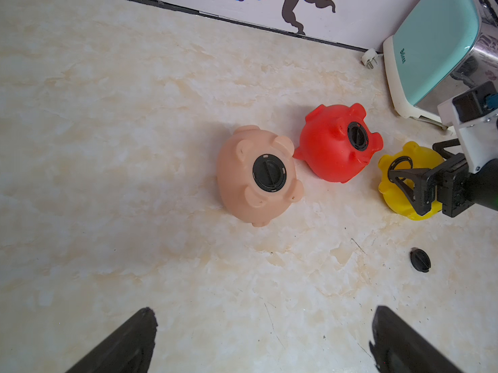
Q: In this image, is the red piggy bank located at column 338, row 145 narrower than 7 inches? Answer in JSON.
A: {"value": true}
